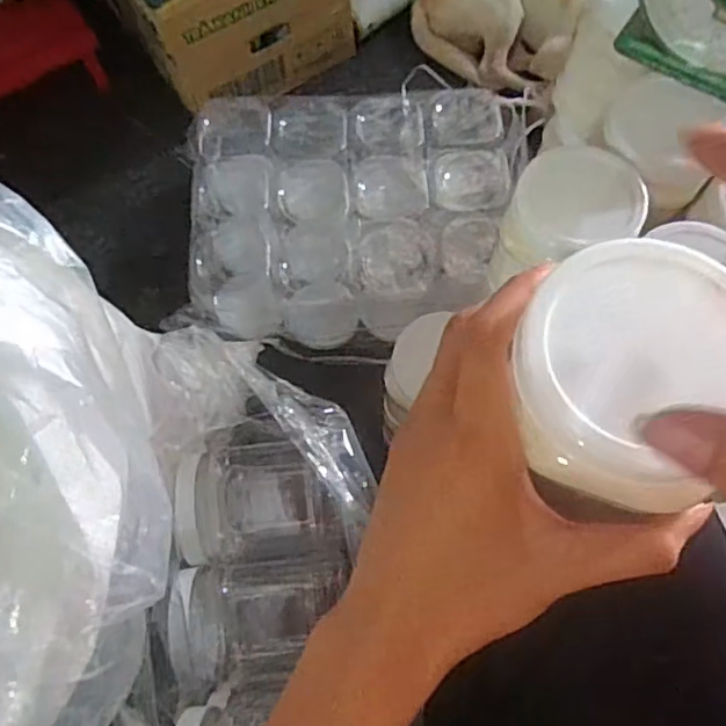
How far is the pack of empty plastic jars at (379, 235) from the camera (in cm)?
87.2
